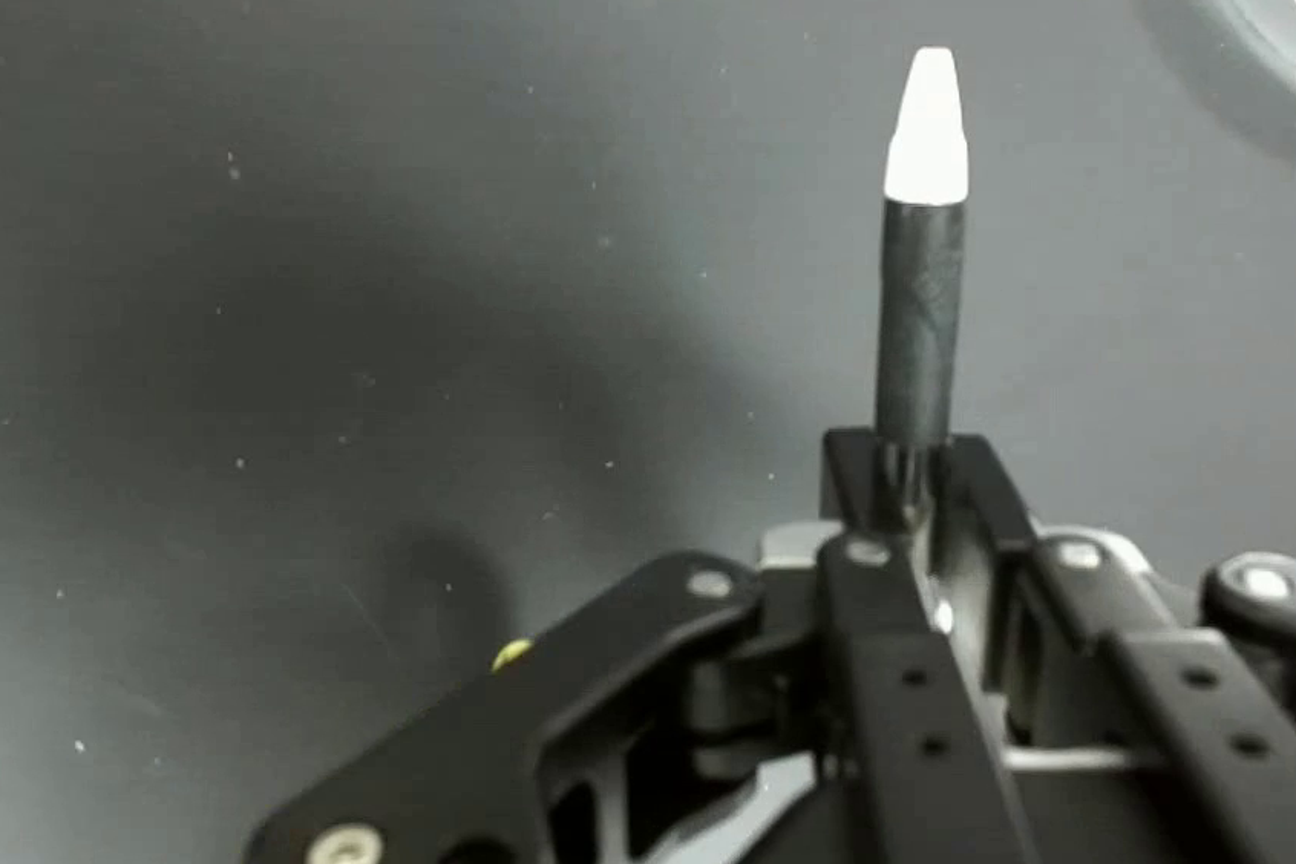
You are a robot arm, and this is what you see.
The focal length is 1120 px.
the pen width, estimated (cm): 1.1
the pen estimated length (cm): 6.7
the pen depth from viewpoint (cm): 16.1
